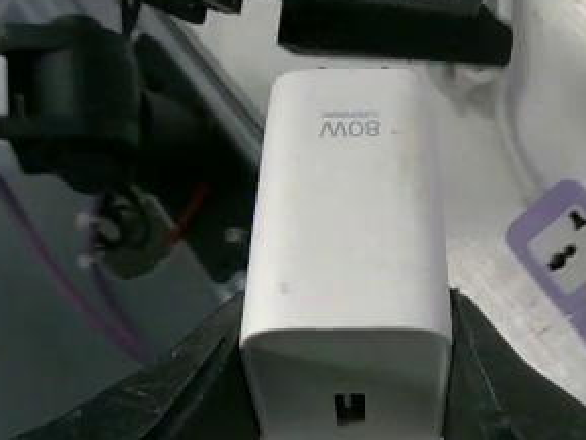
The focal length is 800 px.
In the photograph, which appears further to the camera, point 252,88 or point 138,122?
point 252,88

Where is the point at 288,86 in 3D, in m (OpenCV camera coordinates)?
(0.000, -0.024, 0.144)

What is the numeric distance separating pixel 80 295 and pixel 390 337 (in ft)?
1.71

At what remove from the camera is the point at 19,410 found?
625mm

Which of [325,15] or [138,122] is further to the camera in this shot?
[138,122]

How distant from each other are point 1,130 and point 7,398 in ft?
0.92

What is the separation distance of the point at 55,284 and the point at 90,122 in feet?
0.72

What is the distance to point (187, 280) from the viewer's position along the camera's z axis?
1.811 ft

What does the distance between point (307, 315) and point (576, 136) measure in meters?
0.34

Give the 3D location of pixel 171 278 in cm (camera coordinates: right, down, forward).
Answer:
(-8.2, 4.0, 56.1)

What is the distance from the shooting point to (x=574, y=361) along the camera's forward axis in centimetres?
40.1

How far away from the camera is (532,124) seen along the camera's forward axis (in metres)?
0.43

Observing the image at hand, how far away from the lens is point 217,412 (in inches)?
4.16

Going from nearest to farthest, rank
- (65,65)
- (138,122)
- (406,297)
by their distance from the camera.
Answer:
(406,297), (65,65), (138,122)

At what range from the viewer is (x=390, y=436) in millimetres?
134

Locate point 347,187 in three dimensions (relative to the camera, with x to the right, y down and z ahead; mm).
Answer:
(9, -5, 127)

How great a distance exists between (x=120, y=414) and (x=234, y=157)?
0.46m

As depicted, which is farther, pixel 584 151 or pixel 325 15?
pixel 584 151

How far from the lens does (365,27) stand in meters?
0.26

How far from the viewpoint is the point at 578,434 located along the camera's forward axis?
7.9cm

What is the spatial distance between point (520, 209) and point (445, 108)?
3.07 inches

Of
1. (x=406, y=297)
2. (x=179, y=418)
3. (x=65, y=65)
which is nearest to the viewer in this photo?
(x=179, y=418)

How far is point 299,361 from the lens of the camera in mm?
119
